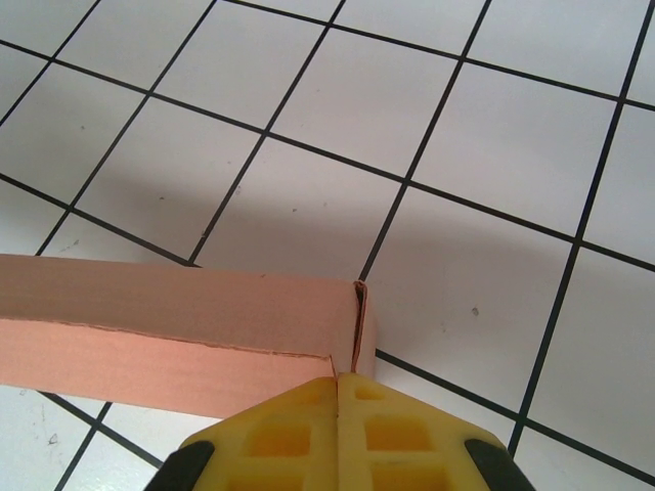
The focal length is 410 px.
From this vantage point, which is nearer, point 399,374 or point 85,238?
point 399,374

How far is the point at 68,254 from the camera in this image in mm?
259

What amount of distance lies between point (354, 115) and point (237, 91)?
0.284ft

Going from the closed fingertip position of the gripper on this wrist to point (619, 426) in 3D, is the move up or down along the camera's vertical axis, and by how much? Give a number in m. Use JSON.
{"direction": "down", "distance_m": 0.049}

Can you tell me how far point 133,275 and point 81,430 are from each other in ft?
0.490

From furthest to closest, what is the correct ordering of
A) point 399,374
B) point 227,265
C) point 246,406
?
point 227,265 > point 399,374 > point 246,406

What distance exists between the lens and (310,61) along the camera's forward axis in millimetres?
286

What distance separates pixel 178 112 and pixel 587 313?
285 mm

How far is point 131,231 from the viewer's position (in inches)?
10.17

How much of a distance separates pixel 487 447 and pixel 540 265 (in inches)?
7.25

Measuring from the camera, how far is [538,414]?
7.68 inches

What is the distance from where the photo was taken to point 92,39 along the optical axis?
1.058 ft

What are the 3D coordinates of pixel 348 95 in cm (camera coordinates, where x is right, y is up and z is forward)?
(1.4, 10.4, 27.2)

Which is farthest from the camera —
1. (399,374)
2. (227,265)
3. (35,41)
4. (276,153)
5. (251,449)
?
(35,41)

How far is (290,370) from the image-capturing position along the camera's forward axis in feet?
0.322

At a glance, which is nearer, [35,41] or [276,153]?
[276,153]

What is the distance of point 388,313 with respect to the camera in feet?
0.724

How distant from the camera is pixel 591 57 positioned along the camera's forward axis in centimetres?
25.8

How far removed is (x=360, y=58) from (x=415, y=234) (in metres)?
0.136

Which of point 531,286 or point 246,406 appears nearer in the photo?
point 246,406

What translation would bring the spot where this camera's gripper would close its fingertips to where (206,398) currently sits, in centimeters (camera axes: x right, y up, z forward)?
(-3.6, -0.7, 2.0)

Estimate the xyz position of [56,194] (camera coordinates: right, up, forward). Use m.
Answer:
(-0.186, 0.038, 0.275)

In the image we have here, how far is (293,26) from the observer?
29.9cm

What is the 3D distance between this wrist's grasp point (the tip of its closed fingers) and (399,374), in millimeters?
125

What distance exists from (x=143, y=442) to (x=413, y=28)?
0.313 m

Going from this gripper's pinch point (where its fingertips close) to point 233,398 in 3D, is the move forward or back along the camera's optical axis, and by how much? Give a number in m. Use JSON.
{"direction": "forward", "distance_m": 0.018}

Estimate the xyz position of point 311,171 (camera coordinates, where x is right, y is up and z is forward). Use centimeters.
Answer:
(-1.0, 5.0, 25.6)
